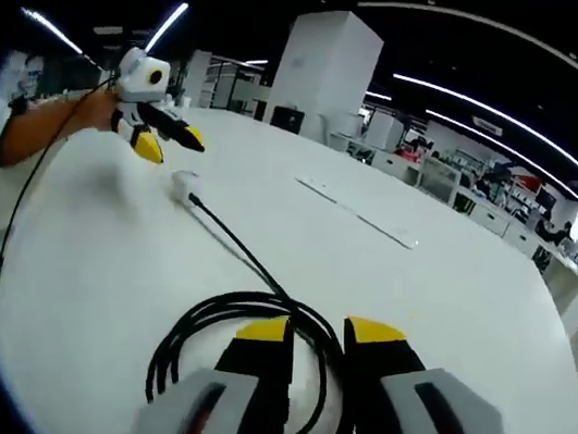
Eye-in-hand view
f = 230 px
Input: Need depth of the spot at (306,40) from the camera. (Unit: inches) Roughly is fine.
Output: approximately 107 inches
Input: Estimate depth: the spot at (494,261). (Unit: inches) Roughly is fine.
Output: approximately 16 inches
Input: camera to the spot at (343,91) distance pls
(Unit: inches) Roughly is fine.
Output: approximately 115 inches
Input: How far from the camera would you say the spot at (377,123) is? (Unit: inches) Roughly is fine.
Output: approximately 91 inches
